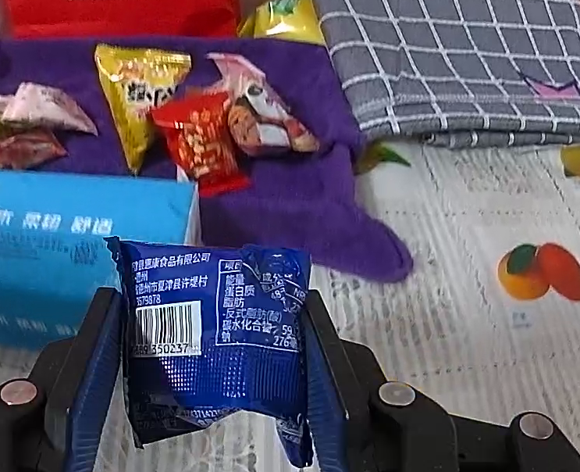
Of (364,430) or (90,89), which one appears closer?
(364,430)

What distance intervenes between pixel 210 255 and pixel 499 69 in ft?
1.372

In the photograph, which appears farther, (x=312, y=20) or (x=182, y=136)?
(x=312, y=20)

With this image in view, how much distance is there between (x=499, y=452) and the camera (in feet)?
0.240

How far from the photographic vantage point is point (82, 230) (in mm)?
223

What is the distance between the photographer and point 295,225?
28.7 cm

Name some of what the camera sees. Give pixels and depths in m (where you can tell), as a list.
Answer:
- grey checked cloth (464, 39): 0.430 m
- light blue tissue pack (51, 250): 0.214 m
- yellow packet (285, 16): 0.425 m
- fruit-print cover (550, 352): 0.270 m
- purple towel (277, 195)
- small blue snack packet (222, 336): 0.099 m

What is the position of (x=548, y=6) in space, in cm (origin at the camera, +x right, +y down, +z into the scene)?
(31.1, -24.7, 45.3)

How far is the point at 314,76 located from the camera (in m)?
0.390

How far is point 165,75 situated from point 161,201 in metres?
0.109

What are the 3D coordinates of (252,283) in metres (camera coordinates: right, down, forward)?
(-0.008, 0.010, 0.105)

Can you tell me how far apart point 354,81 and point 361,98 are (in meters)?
0.017

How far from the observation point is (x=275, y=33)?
0.422 metres

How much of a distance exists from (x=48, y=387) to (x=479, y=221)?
322mm

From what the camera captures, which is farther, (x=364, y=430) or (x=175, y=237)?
(x=175, y=237)

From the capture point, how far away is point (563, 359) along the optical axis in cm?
26.6

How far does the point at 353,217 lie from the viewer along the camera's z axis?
0.282m

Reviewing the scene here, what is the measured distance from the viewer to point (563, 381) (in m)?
0.256
